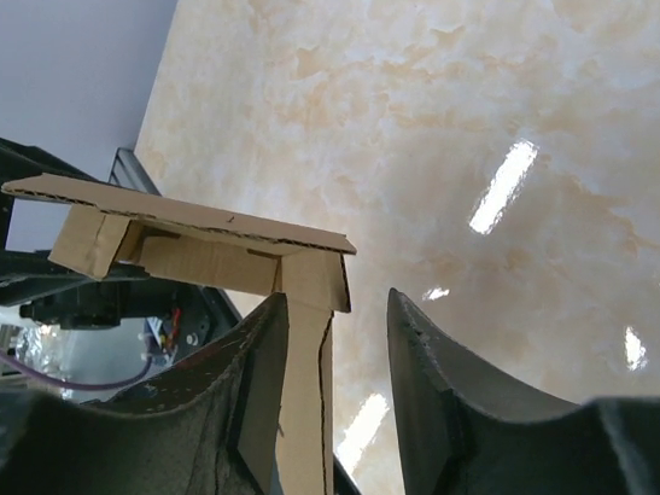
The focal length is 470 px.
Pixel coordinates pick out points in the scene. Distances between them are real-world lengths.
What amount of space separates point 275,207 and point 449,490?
0.39 meters

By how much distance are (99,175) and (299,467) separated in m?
0.73

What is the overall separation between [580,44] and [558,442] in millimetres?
268

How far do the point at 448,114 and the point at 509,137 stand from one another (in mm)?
49

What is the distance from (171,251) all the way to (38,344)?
35.78 inches

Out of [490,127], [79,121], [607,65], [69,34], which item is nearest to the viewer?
[607,65]

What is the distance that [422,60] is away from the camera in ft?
1.06

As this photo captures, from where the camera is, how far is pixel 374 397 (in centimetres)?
34.2

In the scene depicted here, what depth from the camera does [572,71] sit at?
0.25 metres

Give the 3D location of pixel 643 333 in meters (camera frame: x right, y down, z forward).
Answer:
(0.150, 0.041, 0.218)

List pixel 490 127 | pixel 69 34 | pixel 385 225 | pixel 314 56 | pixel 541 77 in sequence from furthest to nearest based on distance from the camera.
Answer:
pixel 69 34 → pixel 314 56 → pixel 385 225 → pixel 490 127 → pixel 541 77

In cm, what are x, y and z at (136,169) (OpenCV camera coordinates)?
(-28.3, -11.4, 70.2)

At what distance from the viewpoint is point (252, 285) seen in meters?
0.28

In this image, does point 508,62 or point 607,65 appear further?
point 508,62

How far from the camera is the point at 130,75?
697 mm

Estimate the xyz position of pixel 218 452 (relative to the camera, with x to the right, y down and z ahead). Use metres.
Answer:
(-0.014, 0.027, 0.062)

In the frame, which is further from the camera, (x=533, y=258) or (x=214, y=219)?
(x=533, y=258)

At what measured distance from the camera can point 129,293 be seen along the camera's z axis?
20.41 inches

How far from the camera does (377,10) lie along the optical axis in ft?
1.17

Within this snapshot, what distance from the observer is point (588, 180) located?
0.24 metres

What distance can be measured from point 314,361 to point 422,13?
0.892 ft

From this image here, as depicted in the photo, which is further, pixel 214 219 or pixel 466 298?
pixel 466 298

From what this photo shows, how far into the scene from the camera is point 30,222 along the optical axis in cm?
74.7
